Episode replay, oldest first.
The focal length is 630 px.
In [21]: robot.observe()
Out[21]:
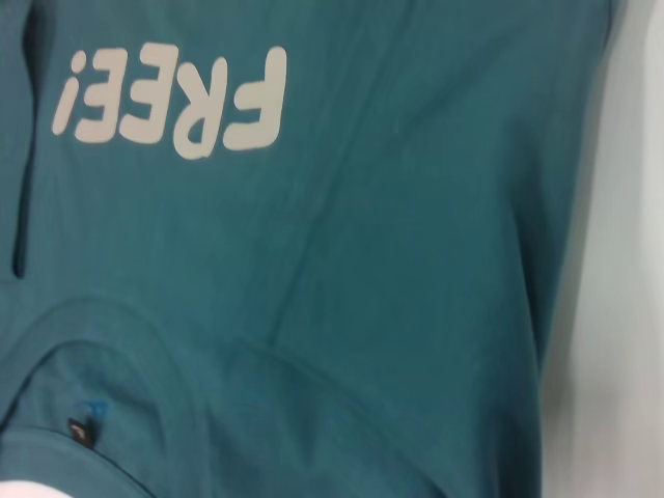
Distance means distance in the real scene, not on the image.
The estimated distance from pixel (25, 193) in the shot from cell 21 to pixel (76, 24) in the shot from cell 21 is 11.3 centimeters.
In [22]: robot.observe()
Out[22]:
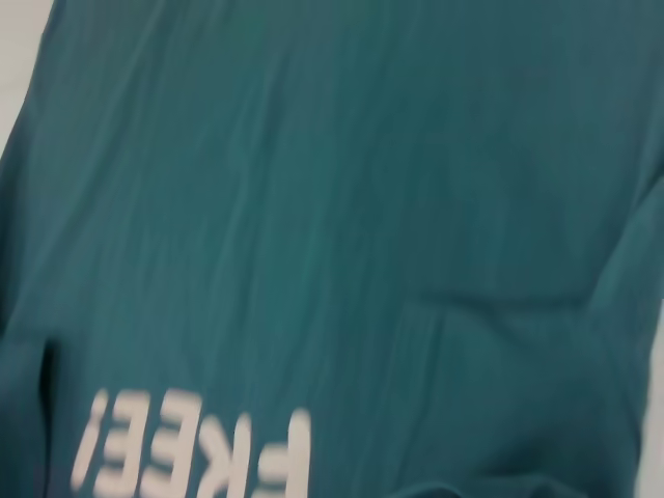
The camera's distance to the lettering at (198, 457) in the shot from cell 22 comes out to 32.9 centimeters.
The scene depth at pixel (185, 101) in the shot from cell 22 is 42.5 centimeters.
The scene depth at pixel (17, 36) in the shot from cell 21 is 42.4 centimeters.
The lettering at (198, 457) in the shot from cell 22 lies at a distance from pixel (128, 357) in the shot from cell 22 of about 8.8 centimeters.
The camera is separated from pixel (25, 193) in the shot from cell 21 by 41.1 centimeters.
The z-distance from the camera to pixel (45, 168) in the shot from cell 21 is 40.3 centimeters.
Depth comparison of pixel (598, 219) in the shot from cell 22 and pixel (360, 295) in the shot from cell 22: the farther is pixel (360, 295) in the shot from cell 22.
